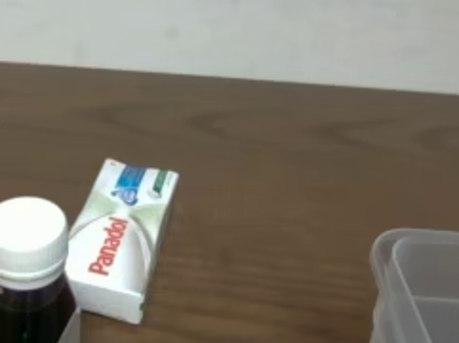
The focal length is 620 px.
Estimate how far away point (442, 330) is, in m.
0.266
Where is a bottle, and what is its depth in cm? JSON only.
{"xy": [27, 340], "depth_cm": 22.4}
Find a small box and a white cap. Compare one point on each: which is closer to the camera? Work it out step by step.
Small box: pixel (124, 216), depth: about 36.6 cm
White cap: pixel (23, 223), depth: about 21.9 cm
Comparison: 21.9 < 36.6
Closer to the camera: white cap
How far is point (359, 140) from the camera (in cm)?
53.4
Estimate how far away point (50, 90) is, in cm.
57.3
